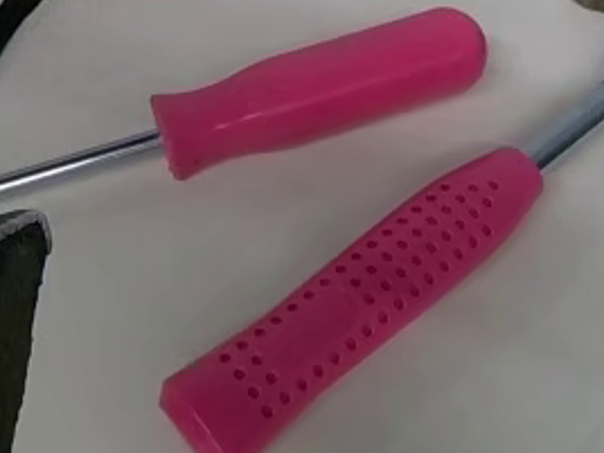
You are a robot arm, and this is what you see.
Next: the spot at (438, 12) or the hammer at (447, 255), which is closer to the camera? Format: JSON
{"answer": "hammer at (447, 255)"}
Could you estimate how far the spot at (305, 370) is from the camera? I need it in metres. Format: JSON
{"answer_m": 0.190}
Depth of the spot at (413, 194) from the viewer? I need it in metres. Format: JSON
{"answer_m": 0.212}
